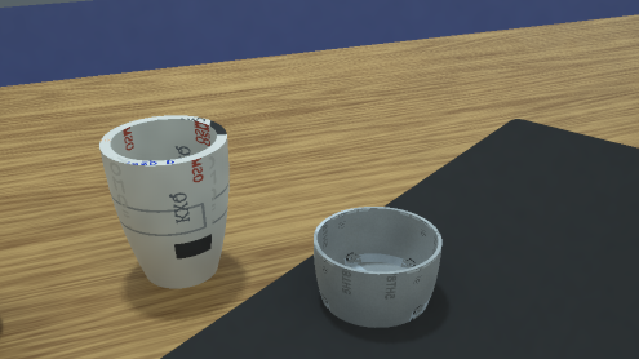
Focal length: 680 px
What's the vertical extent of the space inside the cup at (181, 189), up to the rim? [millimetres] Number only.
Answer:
71
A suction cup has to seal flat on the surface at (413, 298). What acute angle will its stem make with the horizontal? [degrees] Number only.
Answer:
7
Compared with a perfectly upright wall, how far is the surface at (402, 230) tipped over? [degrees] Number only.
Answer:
3
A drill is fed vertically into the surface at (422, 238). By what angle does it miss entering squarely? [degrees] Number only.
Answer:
88
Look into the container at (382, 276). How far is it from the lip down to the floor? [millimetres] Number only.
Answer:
31
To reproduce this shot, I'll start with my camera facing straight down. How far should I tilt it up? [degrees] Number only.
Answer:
63
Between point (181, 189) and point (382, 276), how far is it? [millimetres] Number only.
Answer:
99
